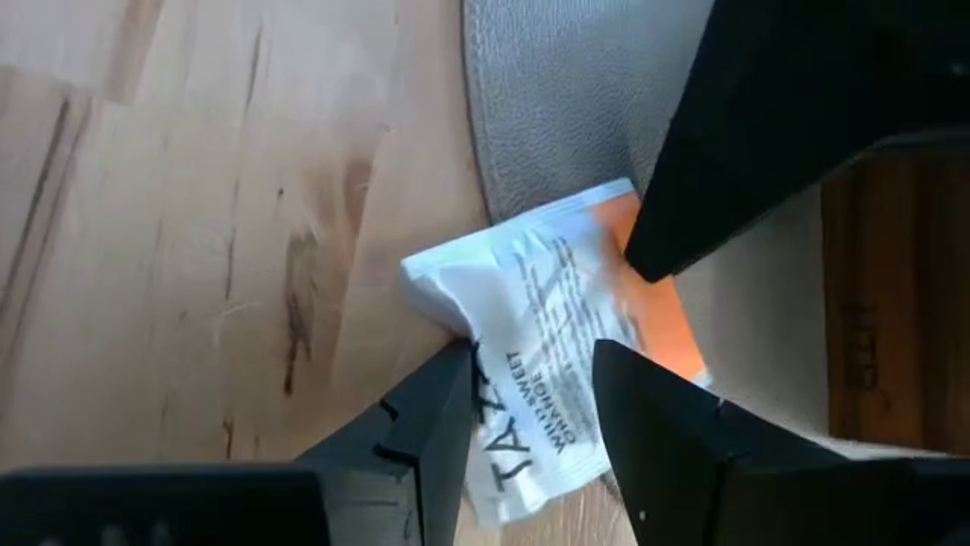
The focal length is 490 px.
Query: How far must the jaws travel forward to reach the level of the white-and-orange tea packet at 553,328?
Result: 0.6cm
